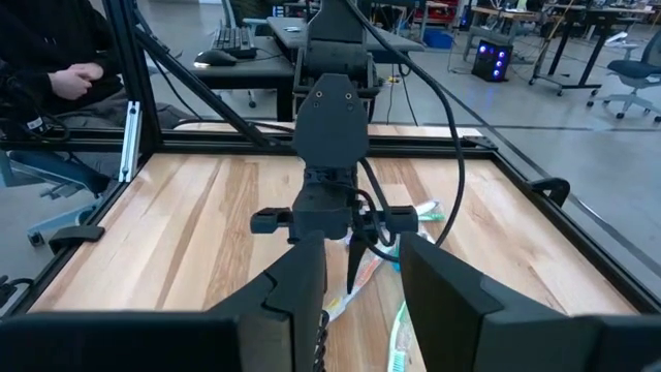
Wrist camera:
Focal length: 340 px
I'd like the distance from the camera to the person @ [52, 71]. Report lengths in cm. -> 116.1 centimetres
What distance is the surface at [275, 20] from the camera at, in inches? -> 54.5 inches
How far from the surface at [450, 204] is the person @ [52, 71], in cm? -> 138.4 centimetres
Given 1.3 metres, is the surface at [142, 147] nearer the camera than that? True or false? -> True
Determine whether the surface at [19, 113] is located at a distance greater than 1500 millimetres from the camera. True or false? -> False
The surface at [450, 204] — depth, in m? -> 0.596 metres
